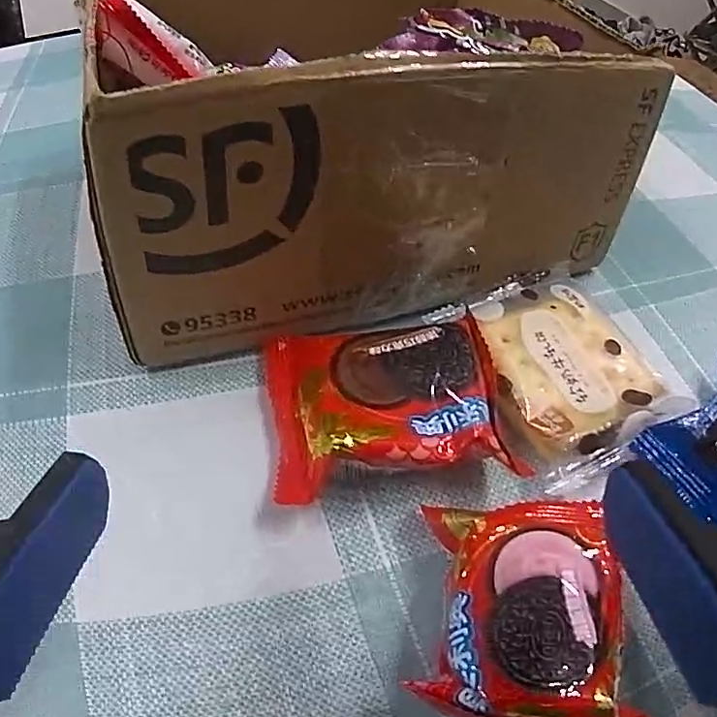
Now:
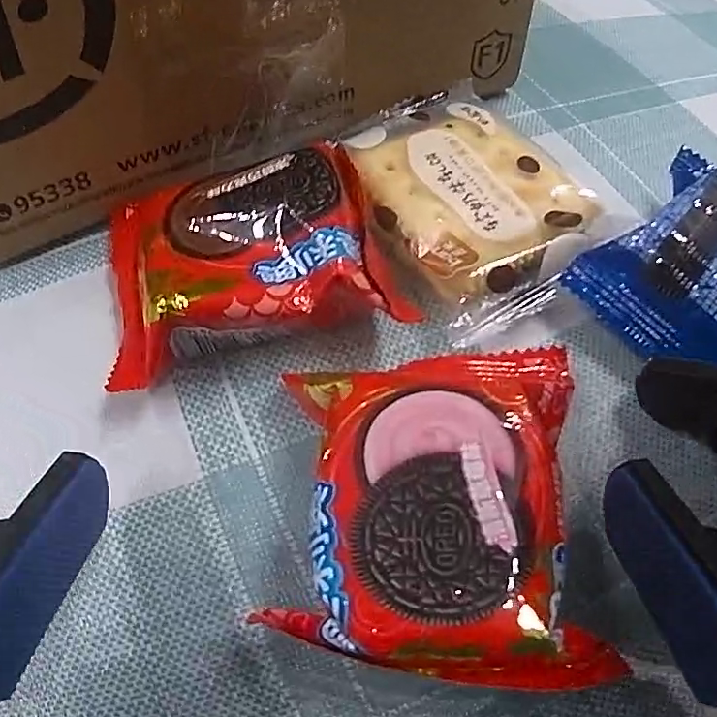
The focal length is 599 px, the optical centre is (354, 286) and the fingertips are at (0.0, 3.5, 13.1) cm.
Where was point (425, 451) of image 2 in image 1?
[537, 573]
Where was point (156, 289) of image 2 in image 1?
[329, 427]
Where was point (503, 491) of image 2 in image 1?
[588, 605]
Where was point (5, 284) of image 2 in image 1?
[157, 387]
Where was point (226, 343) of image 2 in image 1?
[371, 473]
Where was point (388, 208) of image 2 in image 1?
[504, 376]
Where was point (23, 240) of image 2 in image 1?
[181, 353]
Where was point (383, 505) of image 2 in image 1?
[506, 610]
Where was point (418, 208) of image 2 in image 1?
[527, 378]
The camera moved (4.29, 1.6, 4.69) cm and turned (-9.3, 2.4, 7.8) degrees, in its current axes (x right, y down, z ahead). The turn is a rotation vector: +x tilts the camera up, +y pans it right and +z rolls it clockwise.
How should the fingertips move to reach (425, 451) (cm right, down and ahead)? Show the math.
Same point in image 1: (537, 573)
Lens distortion: too large to triangulate
Depth ≈ 13.1 cm
Right of the camera = (x - centre x) × depth / focal length = (425 - 354) × 13.1 / 599 = 1.6 cm
Down from the camera = (y - centre y) × depth / focal length = (451 - 286) × 13.1 / 599 = 3.6 cm
Offset = (right, down, depth) - fingertips = (1.6, 3.6, 13.1) - (0.0, 3.5, 13.1) = (1.6, 0.1, 0.0) cm
Between the fingers? yes
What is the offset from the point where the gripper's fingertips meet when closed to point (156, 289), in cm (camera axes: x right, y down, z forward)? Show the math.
Same point in image 1: (329, 427)
Lens distortion: small
Corrected for the turn = (329, 427) rotated by (9.3, -2.4, -7.8) degrees = (317, 331)
Disparity in x = 317 - 156 = 161 px
Pixels from centre = 317 - 354 = -37 px
Depth = (focal length × move right - pixels from centre × move ahead) / disparity = (599 × 4.29 - (-37) × 4.69) / 161 = (2569.71 - (-173.53)) / 161 = 2743.24 / 161 = 17.0 cm
Right of the camera ≈ -5.8 cm
Down from the camera ≈ 0.1 cm
Offset = (right, down, depth) - fingertips = (-5.8, 0.1, 17.0) - (0.0, 3.5, 13.1) = (-5.8, -3.4, 3.9) cm
Between the fingers? no
